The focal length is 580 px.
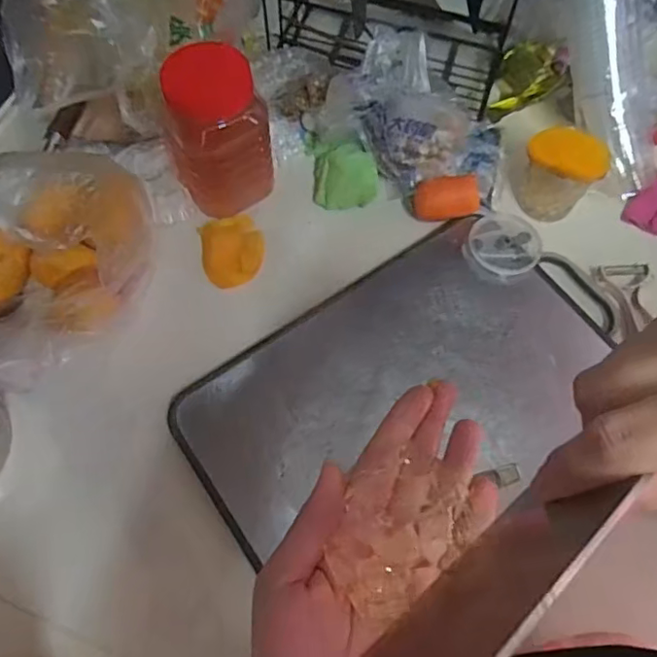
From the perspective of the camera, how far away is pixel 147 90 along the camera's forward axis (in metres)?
0.644

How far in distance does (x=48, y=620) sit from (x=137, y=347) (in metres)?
0.258

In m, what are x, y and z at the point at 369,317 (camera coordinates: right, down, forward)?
(0.045, -0.012, 0.630)

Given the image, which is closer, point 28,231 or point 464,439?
point 464,439

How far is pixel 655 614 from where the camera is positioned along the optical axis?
54.6cm

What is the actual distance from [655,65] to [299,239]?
0.512 m

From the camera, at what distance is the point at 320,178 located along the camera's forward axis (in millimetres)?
708

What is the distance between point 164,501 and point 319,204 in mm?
378

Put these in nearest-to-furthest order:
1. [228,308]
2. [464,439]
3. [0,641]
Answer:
[464,439] → [0,641] → [228,308]

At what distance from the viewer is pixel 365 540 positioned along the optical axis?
26.5 cm

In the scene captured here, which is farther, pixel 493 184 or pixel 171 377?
pixel 493 184

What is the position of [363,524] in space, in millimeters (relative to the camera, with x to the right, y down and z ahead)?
(16, 91, 269)

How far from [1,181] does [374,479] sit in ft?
1.563

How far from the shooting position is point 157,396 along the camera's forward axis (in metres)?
0.596

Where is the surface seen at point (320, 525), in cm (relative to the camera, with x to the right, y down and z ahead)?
(-0.4, 9.1, 26.8)

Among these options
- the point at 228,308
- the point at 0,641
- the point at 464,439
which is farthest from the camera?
the point at 228,308

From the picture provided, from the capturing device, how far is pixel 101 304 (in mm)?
574

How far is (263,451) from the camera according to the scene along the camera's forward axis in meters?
0.580

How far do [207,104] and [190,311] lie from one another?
0.714 ft

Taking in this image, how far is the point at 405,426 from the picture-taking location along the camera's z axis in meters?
0.294

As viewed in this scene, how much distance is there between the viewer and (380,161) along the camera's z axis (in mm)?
692

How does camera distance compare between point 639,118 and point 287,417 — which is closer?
point 287,417

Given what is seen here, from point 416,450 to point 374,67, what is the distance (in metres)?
0.469
